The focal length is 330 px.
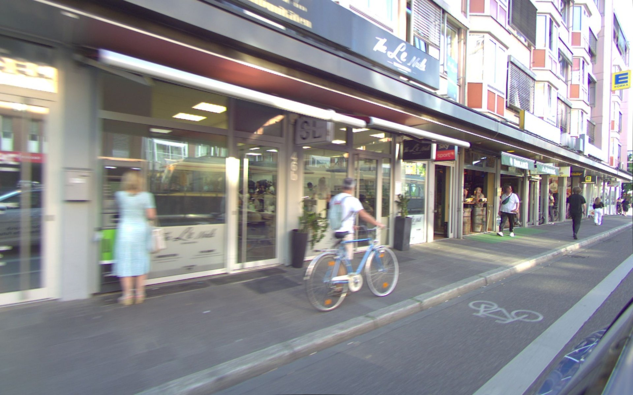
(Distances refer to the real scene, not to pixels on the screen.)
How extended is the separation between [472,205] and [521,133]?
2.78m

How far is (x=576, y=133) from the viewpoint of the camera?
19.5 m

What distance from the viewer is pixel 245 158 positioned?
5.46 m

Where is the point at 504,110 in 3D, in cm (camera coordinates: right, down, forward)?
(677, -283, 1153)

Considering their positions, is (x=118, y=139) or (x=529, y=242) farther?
(x=529, y=242)

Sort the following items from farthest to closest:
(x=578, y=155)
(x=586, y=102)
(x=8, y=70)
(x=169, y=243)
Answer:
(x=586, y=102) → (x=578, y=155) → (x=169, y=243) → (x=8, y=70)

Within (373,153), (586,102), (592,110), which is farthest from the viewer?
(592,110)

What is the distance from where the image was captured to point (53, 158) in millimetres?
3928

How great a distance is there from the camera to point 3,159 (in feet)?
11.8

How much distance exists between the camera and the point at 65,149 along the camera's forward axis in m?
3.95

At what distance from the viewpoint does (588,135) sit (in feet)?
66.5

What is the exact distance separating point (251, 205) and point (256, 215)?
1644 millimetres

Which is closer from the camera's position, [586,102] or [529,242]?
[529,242]

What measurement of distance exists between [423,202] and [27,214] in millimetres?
8538

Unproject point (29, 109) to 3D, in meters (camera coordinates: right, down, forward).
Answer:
(-3.28, -0.94, 3.79)

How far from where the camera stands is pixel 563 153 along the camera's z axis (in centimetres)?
1487

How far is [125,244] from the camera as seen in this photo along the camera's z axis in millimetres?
3904

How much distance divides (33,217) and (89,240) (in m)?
0.62

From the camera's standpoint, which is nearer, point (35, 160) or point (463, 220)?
point (35, 160)

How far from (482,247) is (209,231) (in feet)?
23.5

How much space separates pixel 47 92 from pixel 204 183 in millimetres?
2156

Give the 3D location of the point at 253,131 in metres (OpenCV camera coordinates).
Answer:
(-1.01, -1.04, 5.67)

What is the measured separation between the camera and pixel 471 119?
8.43 m
